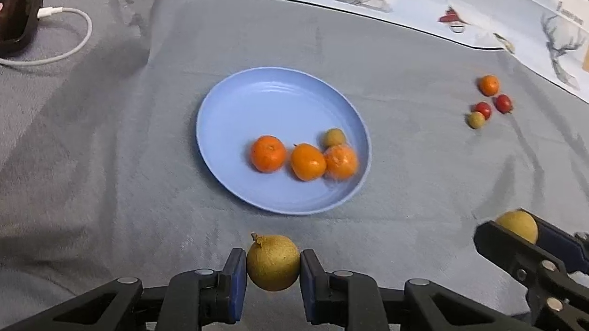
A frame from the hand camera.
Does the left side of the frame lie nearer to the grey cloth at (x=66, y=186) than the right side does?
Answer:
Yes.
To keep a napkin apart from the grey cloth at (x=66, y=186), which side of the photo, right or left, should it be placed on?
Answer:
Right.
